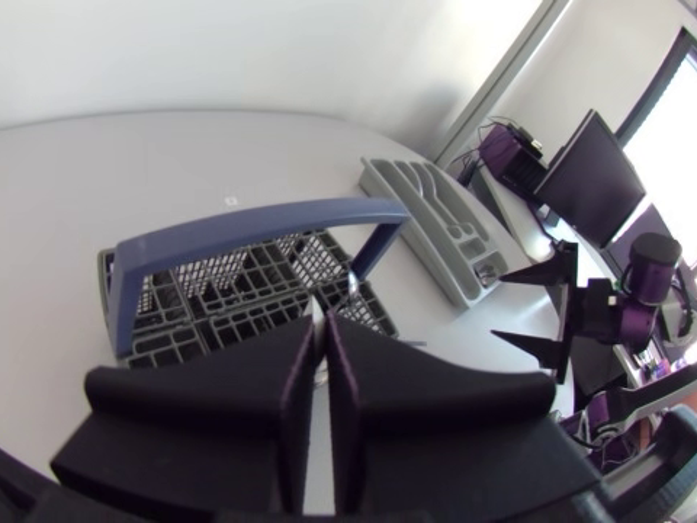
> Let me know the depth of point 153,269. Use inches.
About 4.8 inches.
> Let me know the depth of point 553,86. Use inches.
About 65.5 inches.
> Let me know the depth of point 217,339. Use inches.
About 8.0 inches.
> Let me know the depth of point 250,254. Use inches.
About 10.6 inches.
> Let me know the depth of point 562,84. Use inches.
About 63.7 inches.
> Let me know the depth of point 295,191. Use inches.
About 21.7 inches.
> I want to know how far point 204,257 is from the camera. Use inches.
About 5.3 inches.
